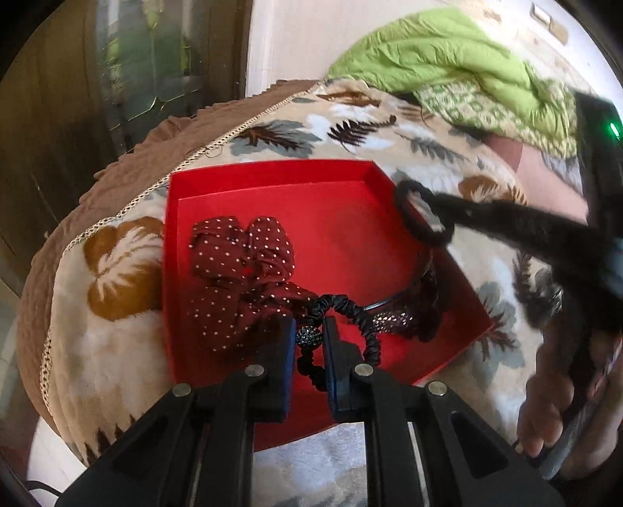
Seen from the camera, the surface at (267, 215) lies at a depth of 22.9 cm.
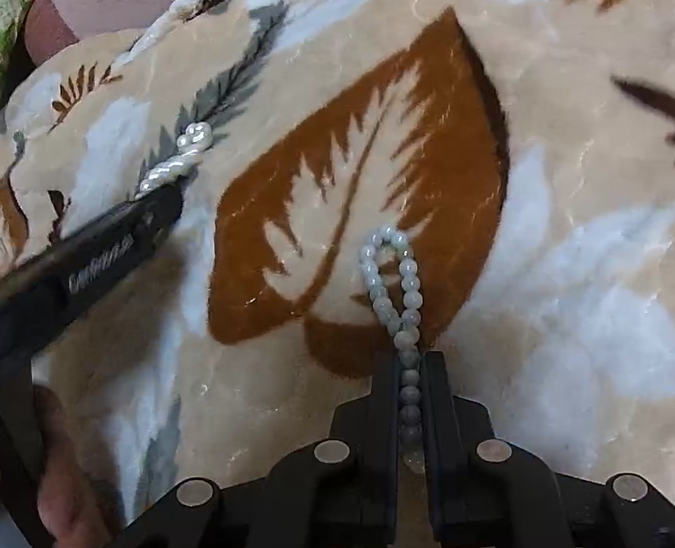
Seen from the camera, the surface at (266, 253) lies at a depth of 16.8 cm.
